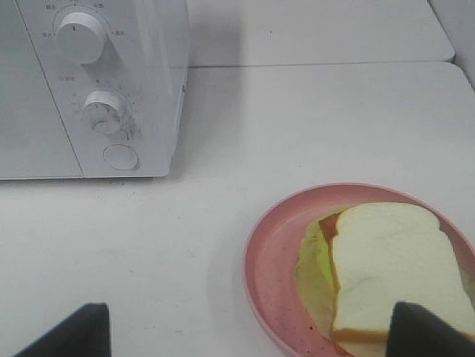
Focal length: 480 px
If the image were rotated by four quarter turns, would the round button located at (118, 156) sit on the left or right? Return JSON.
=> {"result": "left"}
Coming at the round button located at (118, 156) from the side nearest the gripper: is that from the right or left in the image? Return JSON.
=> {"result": "right"}
